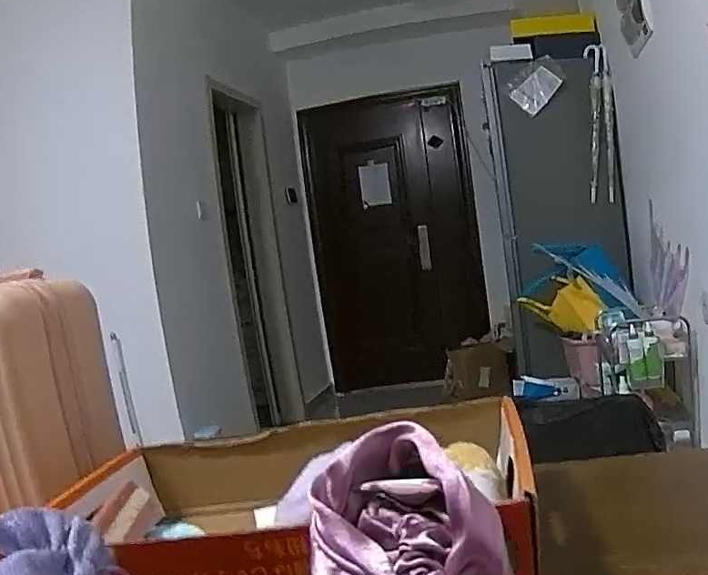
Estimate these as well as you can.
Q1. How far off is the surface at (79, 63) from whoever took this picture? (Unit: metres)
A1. About 2.806m

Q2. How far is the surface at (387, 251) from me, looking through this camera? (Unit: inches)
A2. About 188.8in

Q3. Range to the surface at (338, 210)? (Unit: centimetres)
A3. About 485.2cm

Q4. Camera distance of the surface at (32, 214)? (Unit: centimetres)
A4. About 289.8cm

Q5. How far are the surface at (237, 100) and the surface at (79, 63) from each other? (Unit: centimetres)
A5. About 122.6cm

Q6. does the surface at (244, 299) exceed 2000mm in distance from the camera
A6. Yes

